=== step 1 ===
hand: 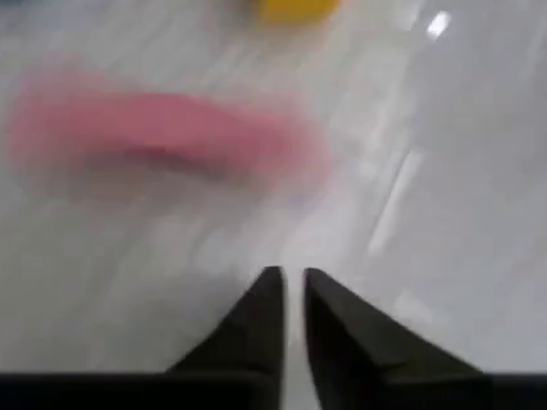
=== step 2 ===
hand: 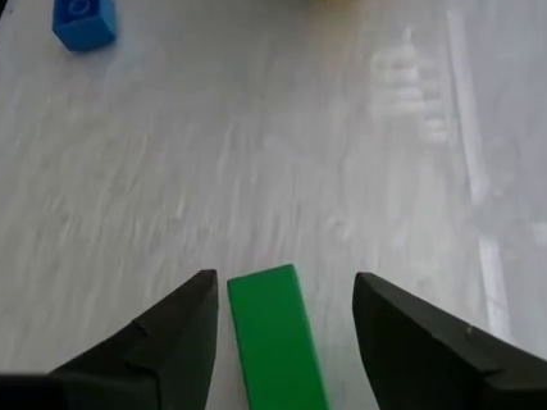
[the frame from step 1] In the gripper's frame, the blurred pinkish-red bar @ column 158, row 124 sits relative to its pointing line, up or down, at 36 mm up.
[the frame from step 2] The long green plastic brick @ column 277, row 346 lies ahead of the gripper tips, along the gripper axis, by 40 mm.
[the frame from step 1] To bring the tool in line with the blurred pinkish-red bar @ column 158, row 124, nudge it left.
